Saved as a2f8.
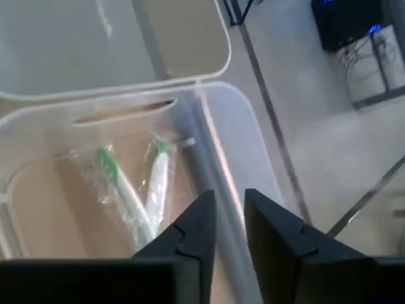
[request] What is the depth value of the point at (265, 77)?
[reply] about 1.77 m
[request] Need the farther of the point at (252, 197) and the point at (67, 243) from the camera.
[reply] the point at (67, 243)
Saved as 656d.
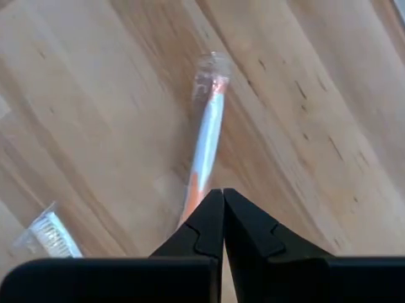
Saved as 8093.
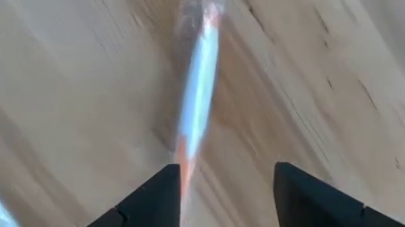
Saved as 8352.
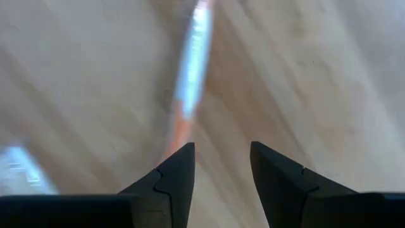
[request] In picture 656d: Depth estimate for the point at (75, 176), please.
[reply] about 0.18 m
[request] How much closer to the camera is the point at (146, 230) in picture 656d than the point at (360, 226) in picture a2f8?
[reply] 2.02 m
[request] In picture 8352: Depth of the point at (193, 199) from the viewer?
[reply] about 0.14 m
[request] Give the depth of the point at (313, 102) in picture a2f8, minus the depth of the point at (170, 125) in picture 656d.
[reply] 1.92 m
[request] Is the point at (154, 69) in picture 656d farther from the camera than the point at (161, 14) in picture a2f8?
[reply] no
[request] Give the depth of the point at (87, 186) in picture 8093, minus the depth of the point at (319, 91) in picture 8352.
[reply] 0.04 m
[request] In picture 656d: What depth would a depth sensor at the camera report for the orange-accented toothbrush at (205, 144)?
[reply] about 0.17 m
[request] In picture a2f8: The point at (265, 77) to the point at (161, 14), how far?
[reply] about 1.67 m
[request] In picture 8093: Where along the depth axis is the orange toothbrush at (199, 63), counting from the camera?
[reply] about 0.16 m
